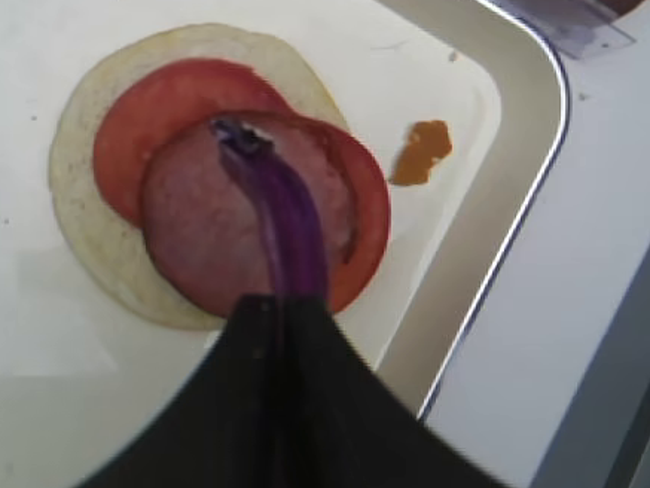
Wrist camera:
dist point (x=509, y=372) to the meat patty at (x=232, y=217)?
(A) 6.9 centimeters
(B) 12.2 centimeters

B

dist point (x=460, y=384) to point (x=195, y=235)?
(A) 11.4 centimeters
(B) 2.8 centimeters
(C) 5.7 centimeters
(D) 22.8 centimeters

A

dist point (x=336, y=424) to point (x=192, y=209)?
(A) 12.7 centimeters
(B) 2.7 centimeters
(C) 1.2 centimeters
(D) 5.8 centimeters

A

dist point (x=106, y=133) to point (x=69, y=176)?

1.8 centimeters.

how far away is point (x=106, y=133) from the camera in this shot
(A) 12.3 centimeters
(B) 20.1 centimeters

B

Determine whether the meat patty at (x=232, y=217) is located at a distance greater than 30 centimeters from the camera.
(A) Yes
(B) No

B

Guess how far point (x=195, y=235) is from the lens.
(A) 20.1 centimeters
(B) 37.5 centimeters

A

